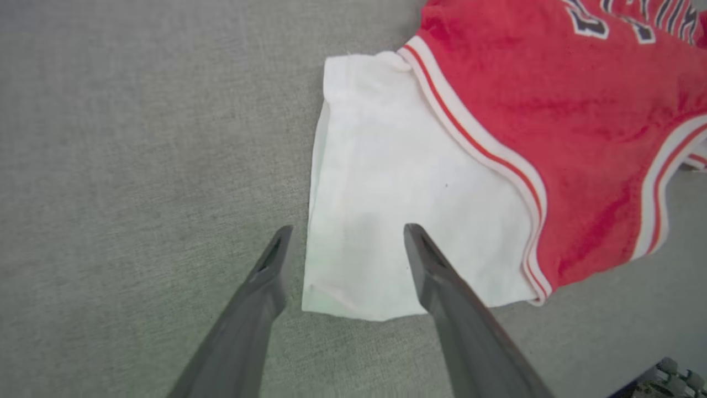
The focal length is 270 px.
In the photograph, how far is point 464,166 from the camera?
14.2cm

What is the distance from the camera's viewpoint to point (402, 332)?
0.127 meters

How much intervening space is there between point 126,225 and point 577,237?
232 millimetres

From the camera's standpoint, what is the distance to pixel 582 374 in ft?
0.477

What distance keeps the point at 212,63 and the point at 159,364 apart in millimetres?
150

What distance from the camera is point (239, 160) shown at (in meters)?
0.136

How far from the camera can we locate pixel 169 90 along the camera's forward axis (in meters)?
0.140

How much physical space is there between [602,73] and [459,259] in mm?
144

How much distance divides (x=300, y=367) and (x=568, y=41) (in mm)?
228

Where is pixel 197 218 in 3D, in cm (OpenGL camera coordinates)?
(-7.3, -1.3, -12.7)

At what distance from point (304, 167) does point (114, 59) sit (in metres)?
0.123

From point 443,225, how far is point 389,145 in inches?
1.94

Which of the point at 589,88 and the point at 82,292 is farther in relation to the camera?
the point at 589,88

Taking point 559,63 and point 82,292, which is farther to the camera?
point 559,63

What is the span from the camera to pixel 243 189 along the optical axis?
13.3 centimetres

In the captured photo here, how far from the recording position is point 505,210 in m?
0.142

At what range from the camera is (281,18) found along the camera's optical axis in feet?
0.533

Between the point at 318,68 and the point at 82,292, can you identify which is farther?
the point at 318,68

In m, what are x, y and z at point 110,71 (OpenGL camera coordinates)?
(-0.131, 0.065, -0.141)

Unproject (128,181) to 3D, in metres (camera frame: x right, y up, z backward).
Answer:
(-0.106, 0.005, -0.126)

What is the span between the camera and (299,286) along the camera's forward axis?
0.422ft
